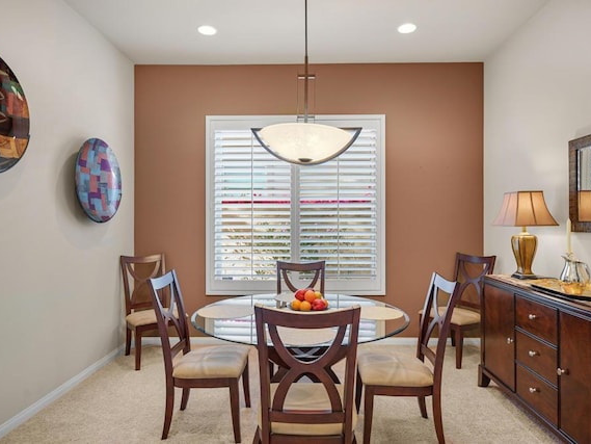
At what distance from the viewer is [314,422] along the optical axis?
1.71 m

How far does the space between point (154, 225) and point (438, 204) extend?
3.14 m

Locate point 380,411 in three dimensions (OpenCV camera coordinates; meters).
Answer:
(0.62, 1.36, 2.68)

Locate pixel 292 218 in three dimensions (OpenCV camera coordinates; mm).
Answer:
(-32, -34, 4076)

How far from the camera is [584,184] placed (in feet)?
8.24

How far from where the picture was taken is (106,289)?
3.59 meters

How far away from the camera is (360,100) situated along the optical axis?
161 inches

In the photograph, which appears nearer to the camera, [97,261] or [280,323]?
[280,323]

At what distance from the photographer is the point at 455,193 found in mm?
4049

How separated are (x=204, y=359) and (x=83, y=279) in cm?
155

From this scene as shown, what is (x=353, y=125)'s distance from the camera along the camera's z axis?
406 cm

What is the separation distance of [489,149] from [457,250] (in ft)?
3.69

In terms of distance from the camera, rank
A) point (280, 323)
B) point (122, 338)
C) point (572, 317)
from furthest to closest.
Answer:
1. point (122, 338)
2. point (572, 317)
3. point (280, 323)

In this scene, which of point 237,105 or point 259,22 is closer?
point 259,22

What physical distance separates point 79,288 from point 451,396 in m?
3.16

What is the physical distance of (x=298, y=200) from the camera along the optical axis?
4074 millimetres

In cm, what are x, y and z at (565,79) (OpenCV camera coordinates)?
(203, -107, 275)

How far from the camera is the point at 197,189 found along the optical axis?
4141 millimetres

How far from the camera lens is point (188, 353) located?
2585 millimetres

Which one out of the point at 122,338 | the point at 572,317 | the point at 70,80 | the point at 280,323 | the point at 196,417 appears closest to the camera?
the point at 280,323

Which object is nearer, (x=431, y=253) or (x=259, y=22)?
(x=259, y=22)

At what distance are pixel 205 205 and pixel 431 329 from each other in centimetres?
269

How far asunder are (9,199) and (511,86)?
420cm
